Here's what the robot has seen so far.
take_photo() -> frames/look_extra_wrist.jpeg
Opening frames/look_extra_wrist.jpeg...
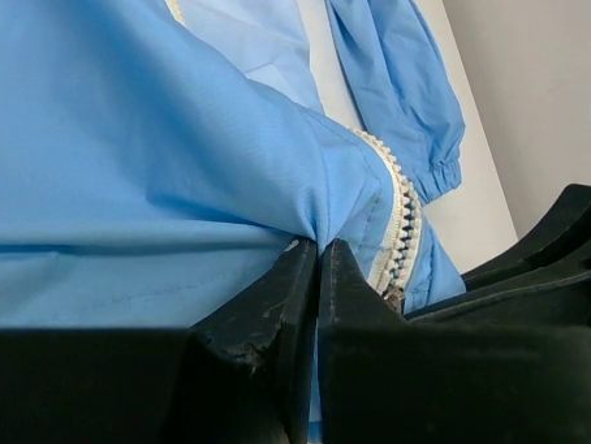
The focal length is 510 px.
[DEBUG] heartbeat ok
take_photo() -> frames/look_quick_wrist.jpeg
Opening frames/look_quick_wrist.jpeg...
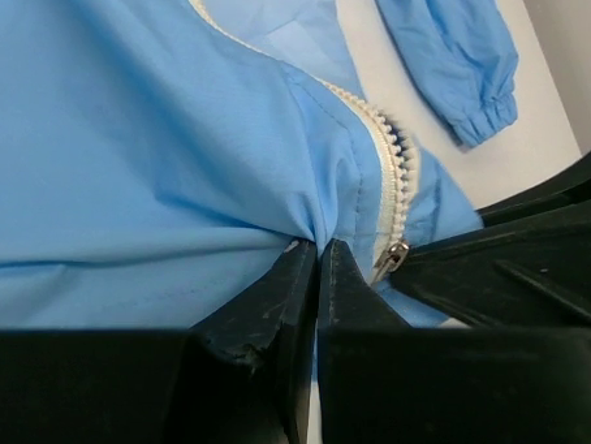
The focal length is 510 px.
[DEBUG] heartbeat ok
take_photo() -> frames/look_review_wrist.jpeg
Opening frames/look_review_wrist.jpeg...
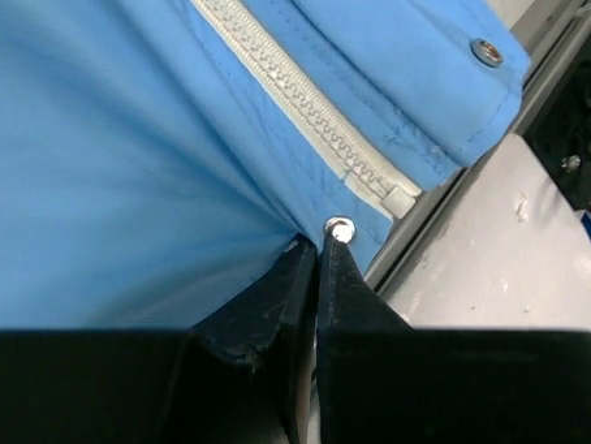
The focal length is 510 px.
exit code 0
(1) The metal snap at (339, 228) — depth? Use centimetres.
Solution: 14.2 cm
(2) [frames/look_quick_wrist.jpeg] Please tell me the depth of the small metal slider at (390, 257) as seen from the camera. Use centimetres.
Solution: 16.3 cm
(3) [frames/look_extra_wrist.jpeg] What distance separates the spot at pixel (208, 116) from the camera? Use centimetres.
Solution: 14.3 cm
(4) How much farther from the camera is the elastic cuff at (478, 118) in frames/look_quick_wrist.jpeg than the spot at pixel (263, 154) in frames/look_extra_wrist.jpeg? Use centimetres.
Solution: 34.0 cm
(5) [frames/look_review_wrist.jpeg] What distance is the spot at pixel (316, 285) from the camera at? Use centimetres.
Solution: 11.8 cm
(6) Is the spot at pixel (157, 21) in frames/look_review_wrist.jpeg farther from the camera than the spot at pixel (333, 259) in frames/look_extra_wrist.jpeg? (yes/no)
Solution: yes
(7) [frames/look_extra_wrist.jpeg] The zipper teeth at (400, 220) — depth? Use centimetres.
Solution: 15.8 cm
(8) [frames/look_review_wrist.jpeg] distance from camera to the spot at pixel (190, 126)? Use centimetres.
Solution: 16.3 cm
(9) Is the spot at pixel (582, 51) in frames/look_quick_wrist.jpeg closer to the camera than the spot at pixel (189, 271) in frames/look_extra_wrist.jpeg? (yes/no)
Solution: no
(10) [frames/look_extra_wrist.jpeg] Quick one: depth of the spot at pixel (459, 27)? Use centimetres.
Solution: 82.5 cm
